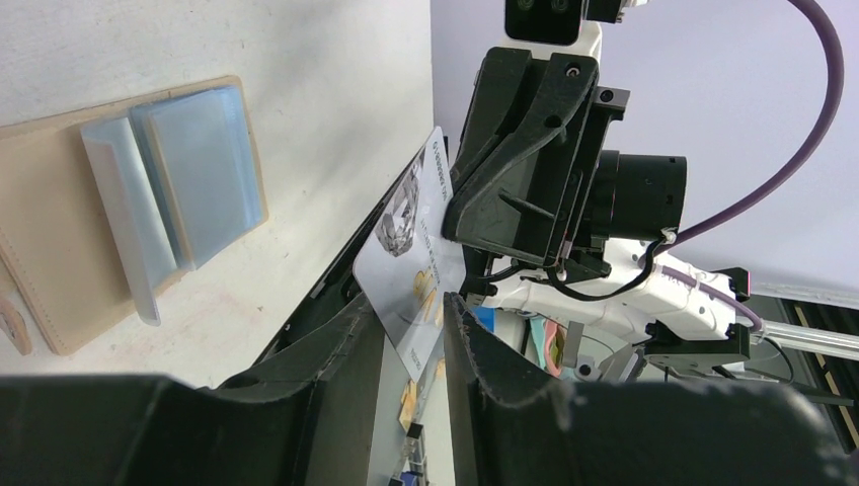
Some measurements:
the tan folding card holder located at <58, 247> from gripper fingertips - 172 mm.
